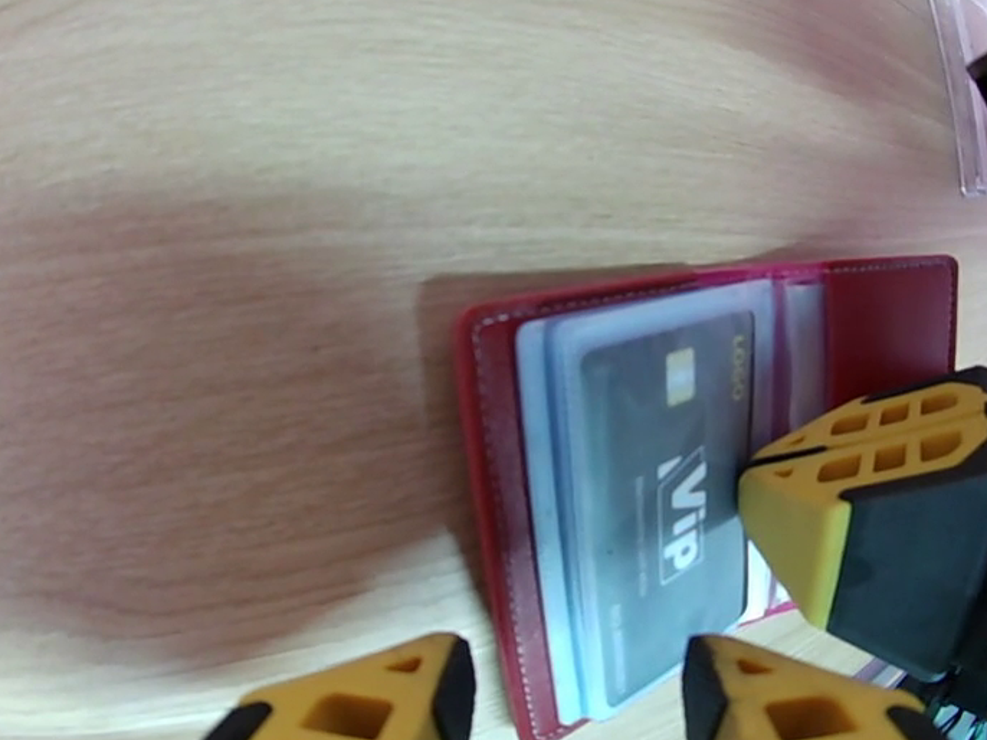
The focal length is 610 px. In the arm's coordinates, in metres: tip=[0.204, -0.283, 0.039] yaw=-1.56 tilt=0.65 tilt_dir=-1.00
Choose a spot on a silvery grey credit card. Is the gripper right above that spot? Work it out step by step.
Silvery grey credit card: pixel (655, 490)
Where the gripper would land: (512, 597)
Error right in the picture ≈ 0.032 m
Error up in the picture ≈ 0.018 m
Picture right, in the arm's axes = (cos(yaw), sin(yaw)) = (cos(-1.56), sin(-1.56)) = (0.011, -1.000)
Picture up, in the arm's axes = (-sin(yaw), cos(yaw)) = (1.000, 0.011)
Move = error right × picture right + error up × picture up = 0.032 × (0.011, -1.000) + 0.018 × (1.000, 0.011) = (0.018, -0.032) m
Target = tip + move = (0.204, -0.283) + (0.018, -0.032) = (0.222, -0.315) m
Length of the move = √(0.018² + (-0.032)²) = 0.037 m
Lined up (within 0.02 m)? 0.037 ≥ 0.02, so no
